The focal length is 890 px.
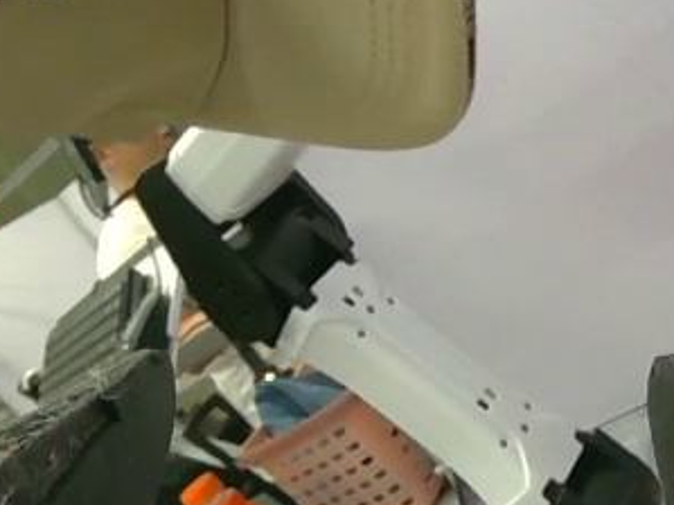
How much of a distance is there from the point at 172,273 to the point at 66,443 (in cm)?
75.9

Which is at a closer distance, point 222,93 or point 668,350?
point 222,93

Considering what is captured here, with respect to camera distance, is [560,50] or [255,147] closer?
[255,147]

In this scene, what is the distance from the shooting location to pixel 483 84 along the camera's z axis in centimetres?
77.9

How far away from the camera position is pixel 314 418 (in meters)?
0.95

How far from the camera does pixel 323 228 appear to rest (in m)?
0.58

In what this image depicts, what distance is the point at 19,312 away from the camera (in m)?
3.81

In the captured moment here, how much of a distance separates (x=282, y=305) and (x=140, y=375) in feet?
1.36

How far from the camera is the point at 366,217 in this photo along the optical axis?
88.4 cm

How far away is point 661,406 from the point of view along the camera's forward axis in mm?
139

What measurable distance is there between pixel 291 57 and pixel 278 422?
31.74 inches

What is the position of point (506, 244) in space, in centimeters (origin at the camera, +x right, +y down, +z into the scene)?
(16.3, -0.8, 83.7)

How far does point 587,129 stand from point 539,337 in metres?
0.22

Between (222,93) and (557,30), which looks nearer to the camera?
(222,93)

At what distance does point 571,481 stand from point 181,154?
31.2 centimetres

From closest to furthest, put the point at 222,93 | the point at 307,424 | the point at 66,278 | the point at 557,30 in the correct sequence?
1. the point at 222,93
2. the point at 557,30
3. the point at 307,424
4. the point at 66,278

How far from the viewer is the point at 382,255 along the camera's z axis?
89.5 centimetres

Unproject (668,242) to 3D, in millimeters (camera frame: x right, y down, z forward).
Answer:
(300, -9, 774)

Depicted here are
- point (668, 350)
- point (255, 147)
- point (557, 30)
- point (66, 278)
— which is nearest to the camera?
point (255, 147)

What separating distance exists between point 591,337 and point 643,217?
137 mm

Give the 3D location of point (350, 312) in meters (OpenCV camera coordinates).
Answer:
(0.009, 0.037, 0.553)

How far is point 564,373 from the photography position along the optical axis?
0.87 metres

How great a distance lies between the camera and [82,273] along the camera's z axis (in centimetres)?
382.5
